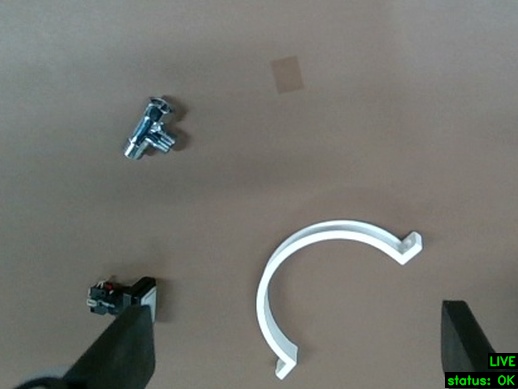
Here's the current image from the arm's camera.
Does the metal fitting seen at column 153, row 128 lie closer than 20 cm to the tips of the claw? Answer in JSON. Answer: {"result": false}
